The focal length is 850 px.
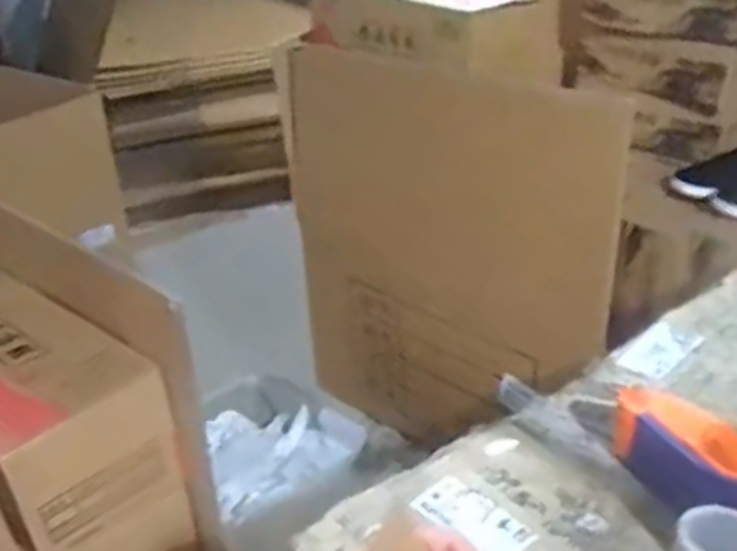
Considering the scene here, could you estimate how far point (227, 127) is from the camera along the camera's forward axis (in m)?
2.783

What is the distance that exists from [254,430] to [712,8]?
1.061 m

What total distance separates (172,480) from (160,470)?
1.6cm

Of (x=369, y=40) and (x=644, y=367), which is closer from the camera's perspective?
(x=644, y=367)

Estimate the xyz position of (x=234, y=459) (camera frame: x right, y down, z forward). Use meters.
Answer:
(-0.197, 0.272, 1.225)

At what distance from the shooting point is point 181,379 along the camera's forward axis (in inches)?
24.62

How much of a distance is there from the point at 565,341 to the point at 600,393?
234 mm

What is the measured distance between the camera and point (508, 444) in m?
0.783

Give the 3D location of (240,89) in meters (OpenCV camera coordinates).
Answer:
(-0.405, -0.584, 2.729)

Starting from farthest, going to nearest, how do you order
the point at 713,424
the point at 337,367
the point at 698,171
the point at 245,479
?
the point at 698,171 → the point at 337,367 → the point at 245,479 → the point at 713,424

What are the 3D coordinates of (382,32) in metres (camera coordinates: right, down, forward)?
(0.019, -0.322, 1.156)

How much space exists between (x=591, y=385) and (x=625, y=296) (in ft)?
1.827

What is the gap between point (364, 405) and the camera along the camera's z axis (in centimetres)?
125.7

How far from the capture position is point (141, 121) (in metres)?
2.560

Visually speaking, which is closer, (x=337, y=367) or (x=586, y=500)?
(x=586, y=500)

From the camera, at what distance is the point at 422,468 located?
0.760m

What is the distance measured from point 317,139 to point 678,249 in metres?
0.597

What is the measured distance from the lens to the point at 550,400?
2.759 feet

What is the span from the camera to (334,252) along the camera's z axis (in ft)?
4.289

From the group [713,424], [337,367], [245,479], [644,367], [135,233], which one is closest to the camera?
[713,424]

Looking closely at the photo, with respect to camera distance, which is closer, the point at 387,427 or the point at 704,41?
the point at 387,427

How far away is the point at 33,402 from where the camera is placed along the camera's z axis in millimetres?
595

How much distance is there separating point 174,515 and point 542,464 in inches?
12.84
